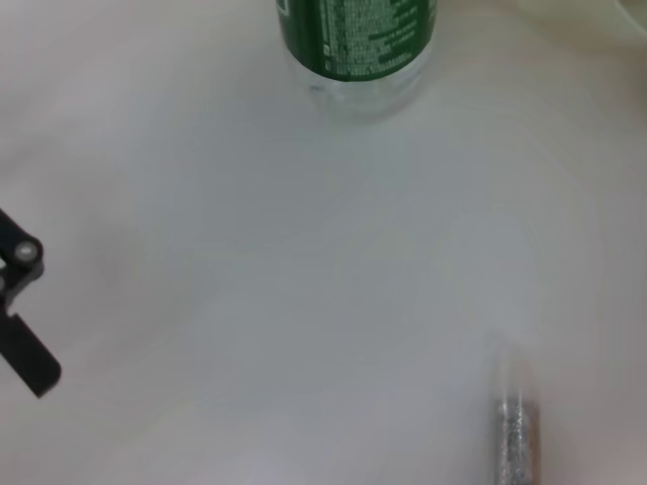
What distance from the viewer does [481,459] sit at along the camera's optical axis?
202mm

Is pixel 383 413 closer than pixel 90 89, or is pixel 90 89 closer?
pixel 383 413

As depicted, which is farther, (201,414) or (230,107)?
(230,107)

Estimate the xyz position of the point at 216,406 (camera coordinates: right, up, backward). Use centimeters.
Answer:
(-4.0, -5.7, -21.5)

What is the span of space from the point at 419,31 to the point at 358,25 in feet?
0.087

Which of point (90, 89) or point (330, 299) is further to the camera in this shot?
point (90, 89)

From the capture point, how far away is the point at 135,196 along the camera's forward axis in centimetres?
24.6

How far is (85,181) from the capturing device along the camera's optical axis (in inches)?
9.87

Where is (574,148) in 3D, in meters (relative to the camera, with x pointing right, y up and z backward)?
(0.095, 0.037, -0.240)

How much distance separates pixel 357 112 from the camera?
24.9 cm

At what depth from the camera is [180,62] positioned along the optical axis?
0.268 metres

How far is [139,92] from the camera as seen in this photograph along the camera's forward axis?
0.264 meters

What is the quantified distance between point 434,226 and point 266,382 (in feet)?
0.278

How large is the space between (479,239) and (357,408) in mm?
77

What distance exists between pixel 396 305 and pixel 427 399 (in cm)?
3.4

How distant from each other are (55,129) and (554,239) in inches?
8.14

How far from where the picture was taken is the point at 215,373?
219 millimetres

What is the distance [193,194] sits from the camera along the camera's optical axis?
24.5 centimetres

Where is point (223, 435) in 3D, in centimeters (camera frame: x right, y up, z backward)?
(-3.6, -6.6, -21.1)

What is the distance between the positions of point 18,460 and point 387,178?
0.167m

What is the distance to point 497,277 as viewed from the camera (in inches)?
8.81
